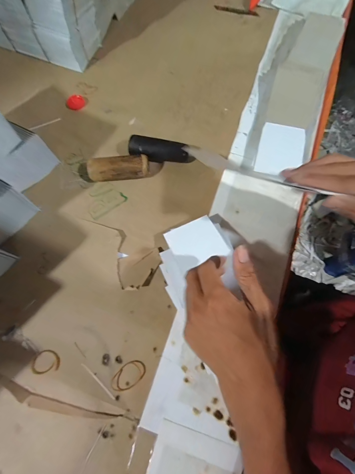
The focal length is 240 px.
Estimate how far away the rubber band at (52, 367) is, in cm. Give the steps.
Edges: (32, 362), (60, 362)
Actual size: about 4.0 cm
Size in pixels = 60 - 32 = 28 px
Depth = focal length * actual size / size in pixels = 240 * 4.0 / 28 = 34.3 cm
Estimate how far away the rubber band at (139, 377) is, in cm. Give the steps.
Edges: (142, 362), (114, 390)
Actual size: about 5.5 cm
Size in pixels = sqrt((142 - 114)^2 + (390 - 362)^2) = 40 px
Depth = focal length * actual size / size in pixels = 240 * 5.5 / 40 = 33.0 cm
